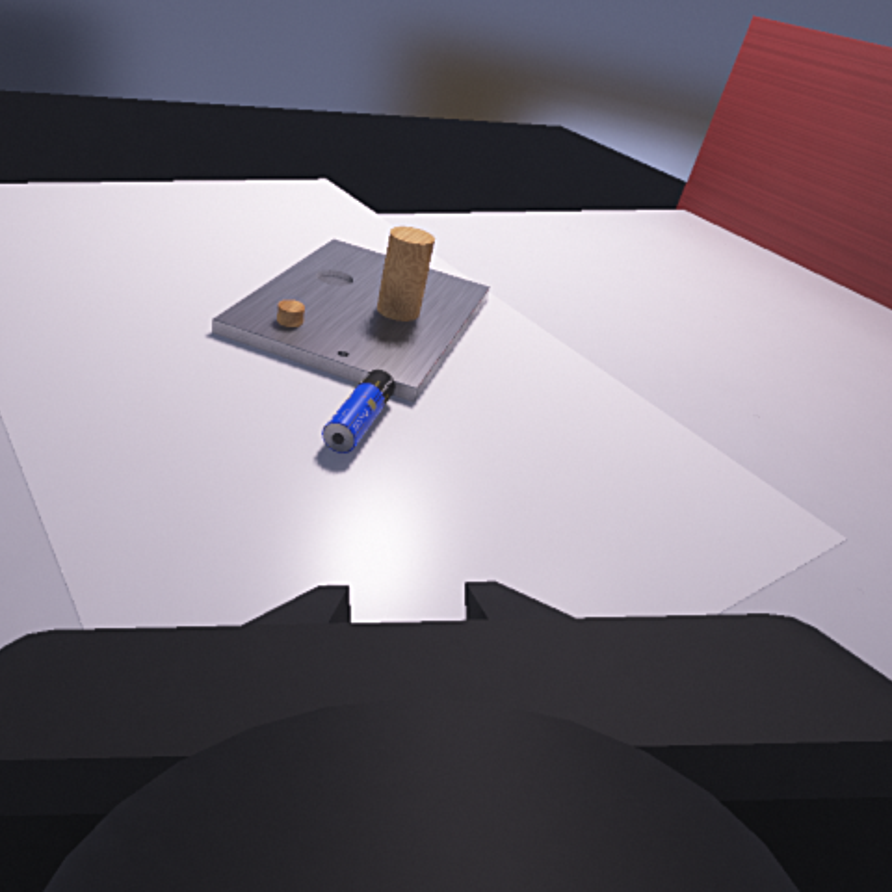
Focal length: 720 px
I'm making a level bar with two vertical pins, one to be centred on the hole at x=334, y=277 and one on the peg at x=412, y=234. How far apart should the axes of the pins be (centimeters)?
7 centimeters.
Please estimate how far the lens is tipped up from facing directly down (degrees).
56 deg.
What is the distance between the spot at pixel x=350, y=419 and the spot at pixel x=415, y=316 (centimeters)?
17 centimeters.
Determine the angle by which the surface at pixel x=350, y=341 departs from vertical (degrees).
90 deg.
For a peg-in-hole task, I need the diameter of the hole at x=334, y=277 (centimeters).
3 centimeters.
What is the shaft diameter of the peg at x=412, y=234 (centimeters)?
3 centimeters.
